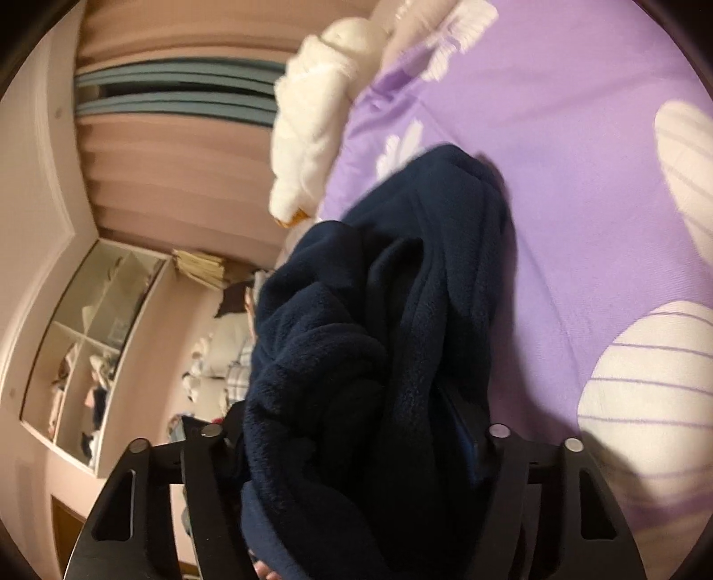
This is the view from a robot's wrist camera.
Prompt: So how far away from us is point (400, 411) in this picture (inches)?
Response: Point (400, 411) sits about 3.5 in away.

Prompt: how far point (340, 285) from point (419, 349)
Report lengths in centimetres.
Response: It's about 4.7 cm.

